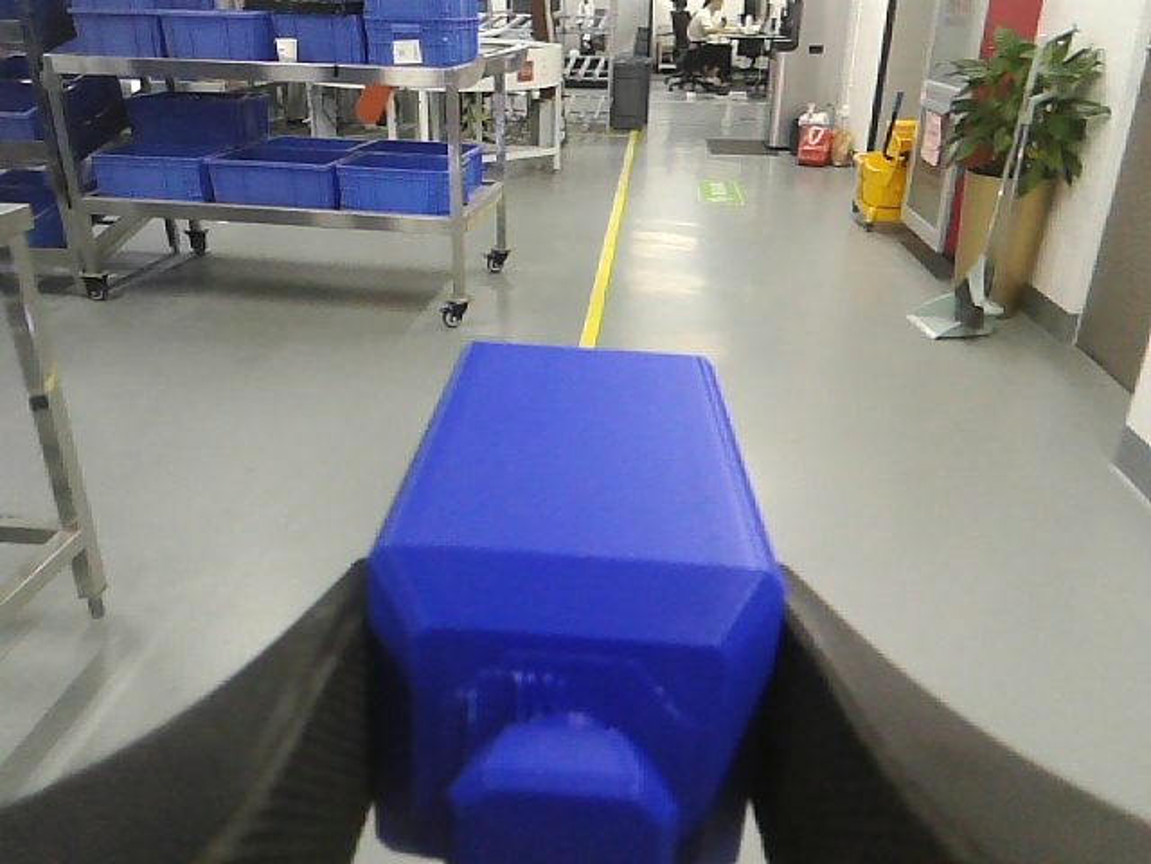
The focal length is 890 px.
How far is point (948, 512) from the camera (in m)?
2.132
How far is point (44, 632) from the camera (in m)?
1.652
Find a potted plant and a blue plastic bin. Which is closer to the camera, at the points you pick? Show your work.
Potted plant: at (984, 112), depth: about 327.2 cm
Blue plastic bin: at (578, 585), depth: about 9.4 cm
Depths: 9.4 < 327.2
Closer to the camera: blue plastic bin
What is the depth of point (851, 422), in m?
2.571
